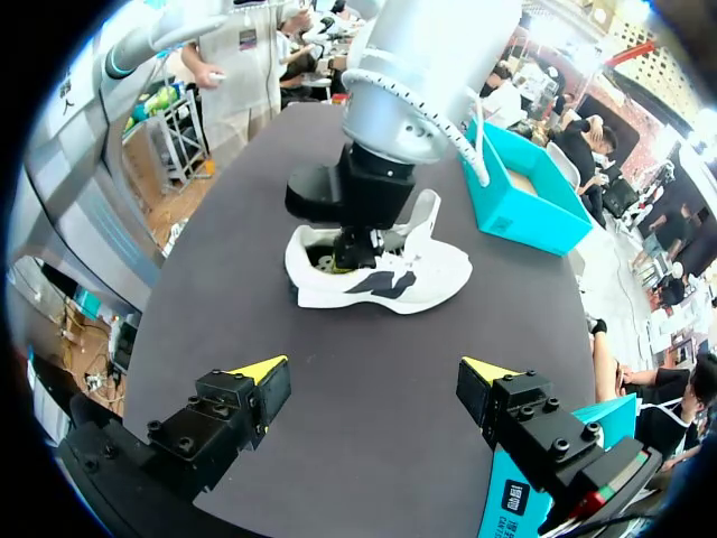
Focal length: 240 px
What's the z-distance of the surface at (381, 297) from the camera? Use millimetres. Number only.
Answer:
341
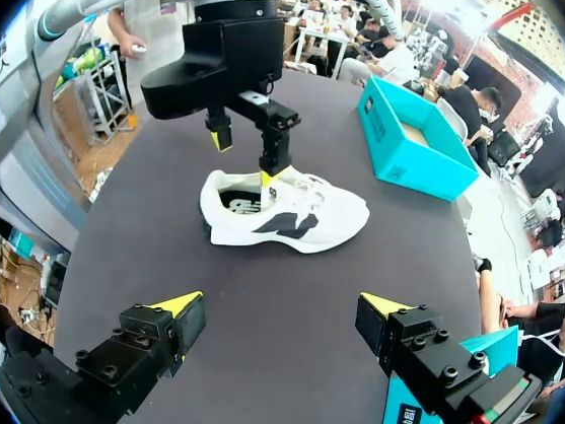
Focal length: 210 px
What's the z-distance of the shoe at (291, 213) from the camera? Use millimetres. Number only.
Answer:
305
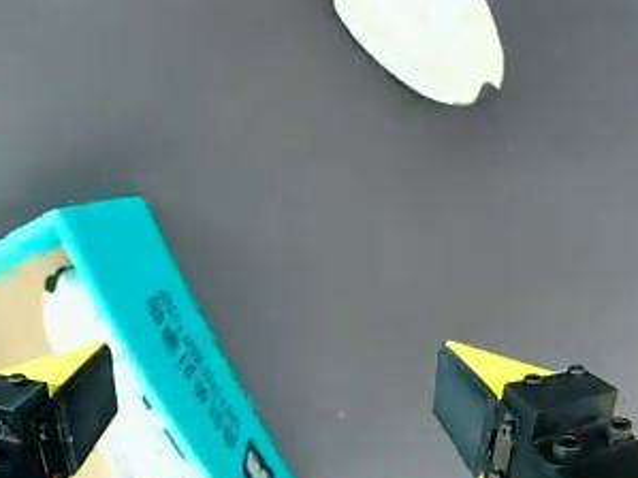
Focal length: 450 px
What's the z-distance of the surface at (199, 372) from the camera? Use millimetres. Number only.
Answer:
336
